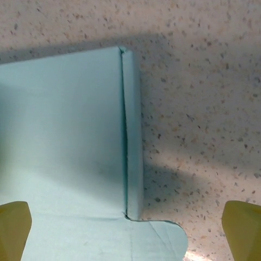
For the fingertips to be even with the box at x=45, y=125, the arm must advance 6 cm.
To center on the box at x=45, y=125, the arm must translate left.
